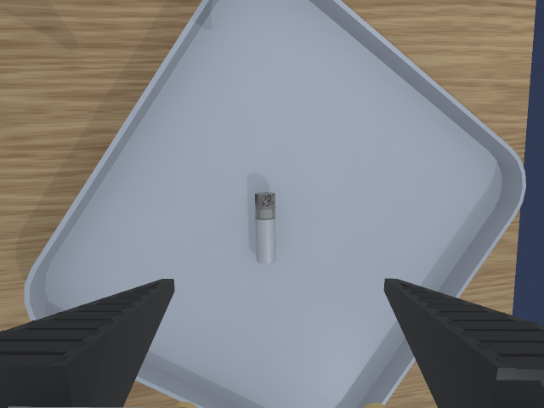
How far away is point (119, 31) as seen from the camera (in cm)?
20.9

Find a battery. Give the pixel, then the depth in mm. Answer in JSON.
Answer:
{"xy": [265, 227], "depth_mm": 225}

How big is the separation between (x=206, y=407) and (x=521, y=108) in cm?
34.0

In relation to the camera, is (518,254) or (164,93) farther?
(518,254)

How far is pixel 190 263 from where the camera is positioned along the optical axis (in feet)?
0.77

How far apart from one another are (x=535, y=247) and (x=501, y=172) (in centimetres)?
133.7

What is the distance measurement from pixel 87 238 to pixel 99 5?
0.15 meters

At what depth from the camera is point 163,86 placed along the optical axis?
0.706ft

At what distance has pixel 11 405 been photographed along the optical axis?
0.06 m

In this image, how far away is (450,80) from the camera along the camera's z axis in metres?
0.25

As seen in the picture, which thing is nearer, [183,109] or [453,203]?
[183,109]

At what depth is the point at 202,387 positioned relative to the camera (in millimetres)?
250

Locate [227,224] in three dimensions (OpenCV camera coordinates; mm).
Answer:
(-33, 15, 235)

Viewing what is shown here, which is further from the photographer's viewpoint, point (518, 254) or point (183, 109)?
point (518, 254)

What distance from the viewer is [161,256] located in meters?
0.23

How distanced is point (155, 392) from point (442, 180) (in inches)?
11.02

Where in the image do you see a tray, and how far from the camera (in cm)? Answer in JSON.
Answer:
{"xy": [336, 184], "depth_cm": 24.4}

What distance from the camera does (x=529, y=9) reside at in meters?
0.25

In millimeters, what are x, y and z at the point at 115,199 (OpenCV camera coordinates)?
(-108, -3, 220)
